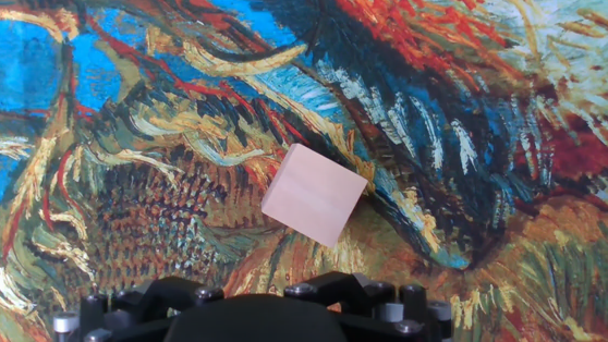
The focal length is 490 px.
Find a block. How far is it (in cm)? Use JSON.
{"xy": [316, 188], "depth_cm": 36.1}
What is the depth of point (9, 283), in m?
0.413
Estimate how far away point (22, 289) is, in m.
0.414
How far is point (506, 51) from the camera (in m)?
0.420
